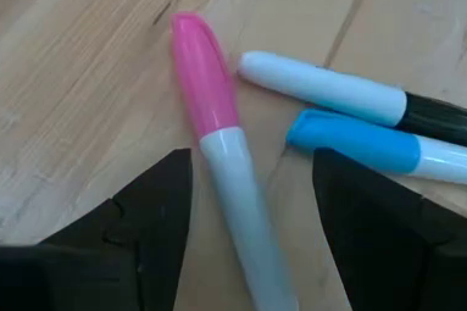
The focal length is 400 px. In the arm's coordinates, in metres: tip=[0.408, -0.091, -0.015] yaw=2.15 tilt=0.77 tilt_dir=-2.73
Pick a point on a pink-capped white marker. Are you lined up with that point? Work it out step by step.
Pink-capped white marker: pixel (215, 138)
Where the gripper would land if lowered vertically: (256, 169)
Gap right in the image ~ -0.014 m
Gap up in the image ~ 0.003 m
Image right, in the arm's axes = (cos(yaw), sin(yaw)) = (cos(2.15), sin(2.15)) = (-0.547, 0.837)
Image up, in the arm's axes = (-sin(yaw), cos(yaw)) = (-0.837, -0.547)
Move = gap right * image right + gap up * image up = -0.014 * (-0.547, 0.837) + 0.003 * (-0.837, -0.547) = (0.005, -0.013) m
New position = tip + move = (0.408, -0.091) + (0.005, -0.013) = (0.413, -0.104) m
Length of the move = sqrt(0.005**2 + (-0.013)**2) = 0.014 m
Lined up (within 0.02 m)? 0.014 < 0.02, so yes
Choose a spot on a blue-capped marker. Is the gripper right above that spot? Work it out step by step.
Blue-capped marker: pixel (412, 151)
Where the gripper would land if lowered vertically: (256, 169)
Gap right in the image ~ 0.039 m
Gap up in the image ~ 0.002 m
Image right, in the arm's axes = (cos(yaw), sin(yaw)) = (cos(2.15), sin(2.15)) = (-0.547, 0.837)
Image up, in the arm's axes = (-sin(yaw), cos(yaw)) = (-0.837, -0.547)
Move = gap right * image right + gap up * image up = 0.039 * (-0.547, 0.837) + 0.002 * (-0.837, -0.547) = (-0.023, 0.032) m
New position = tip + move = (0.408, -0.091) + (-0.023, 0.032) = (0.385, -0.059) m
Length of the move = sqrt((-0.023)**2 + 0.032**2) = 0.039 m
Lined up (within 0.02 m)? 0.039 >= 0.02, so no
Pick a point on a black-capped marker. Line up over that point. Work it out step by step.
Black-capped marker: pixel (376, 103)
Where the gripper would land if lowered vertically: (256, 169)
Gap right in the image ~ 0.030 m
Gap up in the image ~ 0.015 m
Image right, in the arm's axes = (cos(yaw), sin(yaw)) = (cos(2.15), sin(2.15)) = (-0.547, 0.837)
Image up, in the arm's axes = (-sin(yaw), cos(yaw)) = (-0.837, -0.547)
Move = gap right * image right + gap up * image up = 0.030 * (-0.547, 0.837) + 0.015 * (-0.837, -0.547) = (-0.029, 0.017) m
New position = tip + move = (0.408, -0.091) + (-0.029, 0.017) = (0.379, -0.074) m
Length of the move = sqrt((-0.029)**2 + 0.017**2) = 0.034 m
Already lined up (within 0.02 m)? 0.034 >= 0.02, so no
